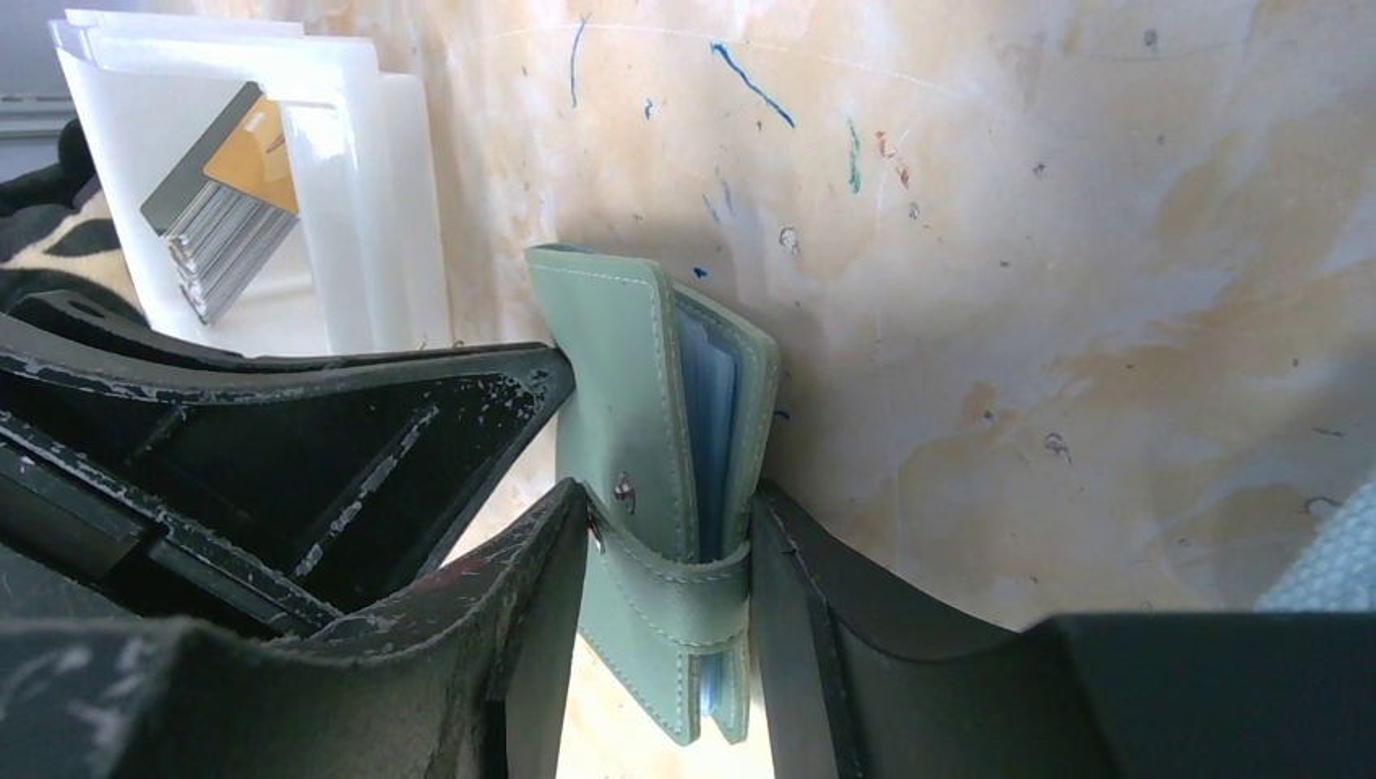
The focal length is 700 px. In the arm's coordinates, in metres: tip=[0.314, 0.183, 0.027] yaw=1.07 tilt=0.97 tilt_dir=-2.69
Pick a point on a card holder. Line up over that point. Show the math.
Card holder: at (666, 588)
Going straight down, the gripper lands at: (670, 490)
Error right in the image ≈ 0.013 m
Error up in the image ≈ -0.011 m
Image right, in the arm's axes = (cos(yaw), sin(yaw)) = (cos(1.07), sin(1.07)) = (0.480, 0.877)
Image up, in the arm's axes = (-sin(yaw), cos(yaw)) = (-0.877, 0.480)
Move = error right · image right + error up · image up = 0.013 · (0.480, 0.877) + (-0.011) · (-0.877, 0.480) = (0.016, 0.006) m
Target = tip + move = (0.314, 0.183) + (0.016, 0.006) = (0.330, 0.189) m
Distance to move = √(0.016² + 0.006²) = 0.017 m
Lined up to begin with (within 0.02 m)? 0.017 < 0.02, so yes
